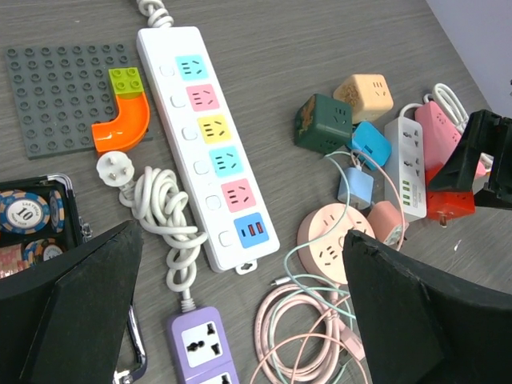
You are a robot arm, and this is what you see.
How wide is the white plug at (114, 167), for grasping purposes, in centimetres? Format: JSON
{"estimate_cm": 3.2}
From the camera's point of view, is the long white power strip at (202, 134) or the white plug at (114, 167) farther away? Format: JSON
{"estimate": "long white power strip"}
Determine the physical width of the long white power strip at (202, 134). Measure in centimetres. Format: JSON
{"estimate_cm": 8.1}
